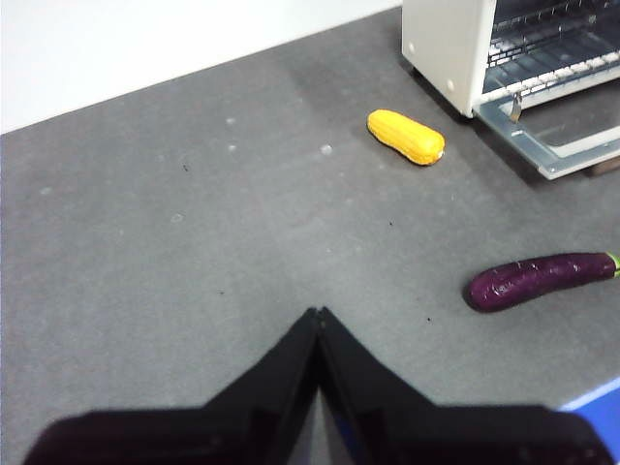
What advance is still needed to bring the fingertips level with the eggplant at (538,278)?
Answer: 275 mm
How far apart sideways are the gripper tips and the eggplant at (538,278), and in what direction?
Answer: right by 209 mm
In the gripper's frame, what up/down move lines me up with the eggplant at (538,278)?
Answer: down by 117 mm
